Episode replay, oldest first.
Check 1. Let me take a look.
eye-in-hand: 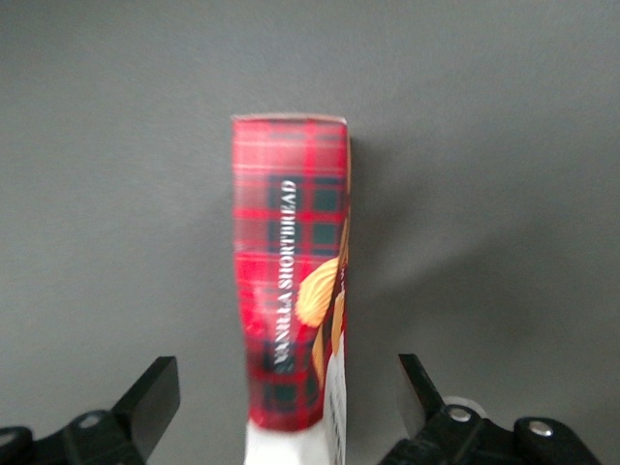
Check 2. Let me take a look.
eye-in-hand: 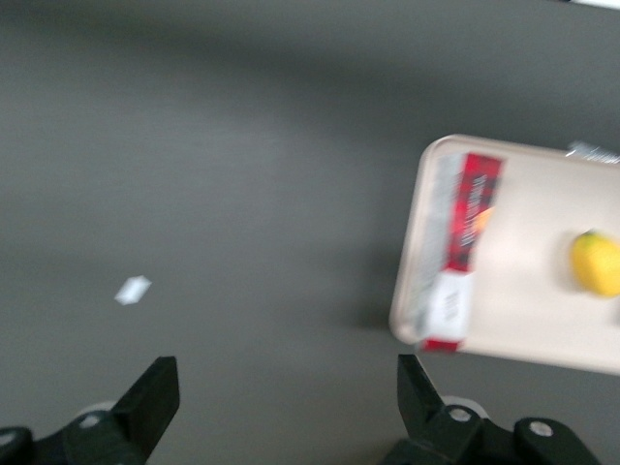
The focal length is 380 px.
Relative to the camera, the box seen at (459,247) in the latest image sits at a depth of 37.4cm.
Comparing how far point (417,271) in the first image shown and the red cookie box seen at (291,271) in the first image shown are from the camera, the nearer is the red cookie box seen at (291,271) in the first image shown.
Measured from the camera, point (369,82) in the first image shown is 22.1cm away.
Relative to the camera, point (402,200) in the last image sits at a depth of 47.4cm.
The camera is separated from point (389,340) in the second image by 49.9cm.
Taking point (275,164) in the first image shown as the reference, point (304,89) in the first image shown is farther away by 10.1cm.
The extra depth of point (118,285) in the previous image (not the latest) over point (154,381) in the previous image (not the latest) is 12.8cm.
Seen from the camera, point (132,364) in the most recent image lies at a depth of 50.8cm.
